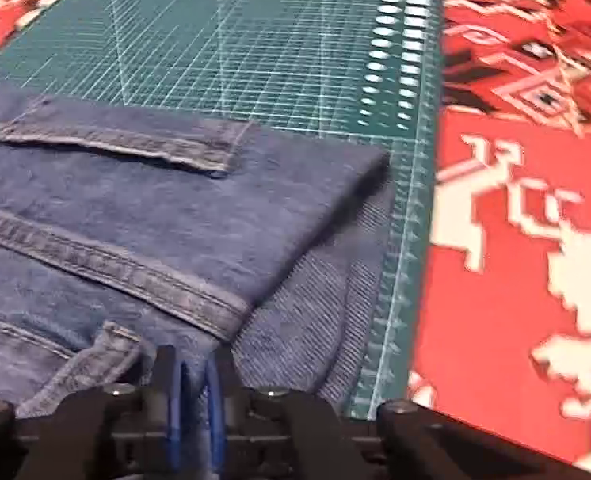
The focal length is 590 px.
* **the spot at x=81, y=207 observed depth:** 19.8 cm
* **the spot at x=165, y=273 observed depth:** 17.4 cm
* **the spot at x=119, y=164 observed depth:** 21.4 cm
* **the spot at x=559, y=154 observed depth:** 25.5 cm
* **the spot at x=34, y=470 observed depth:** 6.8 cm
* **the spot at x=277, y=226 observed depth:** 19.0 cm
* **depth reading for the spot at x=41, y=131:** 23.2 cm
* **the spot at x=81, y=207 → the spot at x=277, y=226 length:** 7.0 cm
